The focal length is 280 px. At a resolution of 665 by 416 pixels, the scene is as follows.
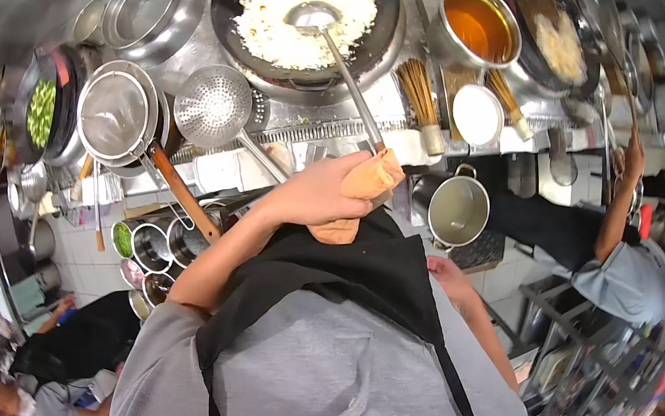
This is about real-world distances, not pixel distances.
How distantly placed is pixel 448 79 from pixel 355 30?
1.005ft

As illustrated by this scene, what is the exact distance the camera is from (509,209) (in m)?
1.565

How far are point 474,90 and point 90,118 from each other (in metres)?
1.107

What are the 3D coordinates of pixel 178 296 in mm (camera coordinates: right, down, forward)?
(-227, 136, 350)

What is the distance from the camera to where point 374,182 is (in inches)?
11.49

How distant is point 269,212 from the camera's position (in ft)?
1.043

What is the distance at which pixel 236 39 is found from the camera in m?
0.529

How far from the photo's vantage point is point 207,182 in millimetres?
713

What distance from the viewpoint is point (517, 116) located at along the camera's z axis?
2.247 ft

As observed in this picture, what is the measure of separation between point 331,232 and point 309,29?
534 millimetres

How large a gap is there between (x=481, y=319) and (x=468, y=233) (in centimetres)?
56.1

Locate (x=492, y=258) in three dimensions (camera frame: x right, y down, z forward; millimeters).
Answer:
(1126, 354, 1664)

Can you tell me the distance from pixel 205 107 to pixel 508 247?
77.12 inches

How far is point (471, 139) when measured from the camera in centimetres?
66.6

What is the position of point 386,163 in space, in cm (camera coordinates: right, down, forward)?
(6.4, -5.1, 31.5)

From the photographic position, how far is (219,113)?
721mm

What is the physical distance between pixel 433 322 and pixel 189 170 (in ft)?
2.510

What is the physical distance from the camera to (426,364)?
0.618 ft
